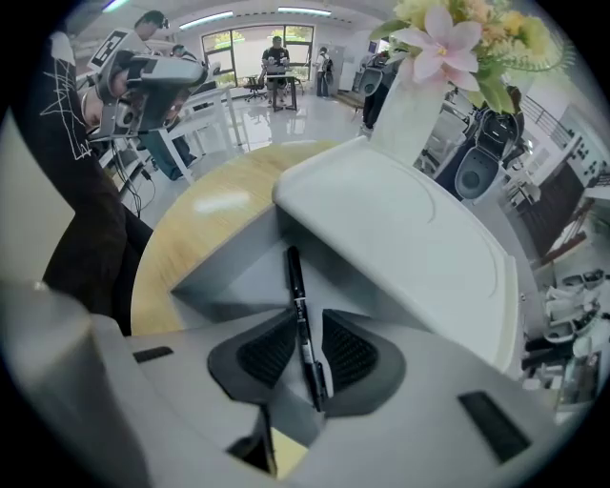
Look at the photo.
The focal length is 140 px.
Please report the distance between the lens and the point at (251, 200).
It's 18.7 cm away.
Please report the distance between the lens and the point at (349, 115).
It's 246.1 cm away.
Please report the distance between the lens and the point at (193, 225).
It's 16.4 cm away.
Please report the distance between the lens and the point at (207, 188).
It's 20.0 cm away.
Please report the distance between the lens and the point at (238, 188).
It's 19.9 cm away.
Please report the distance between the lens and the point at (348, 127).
It's 209.1 cm away.
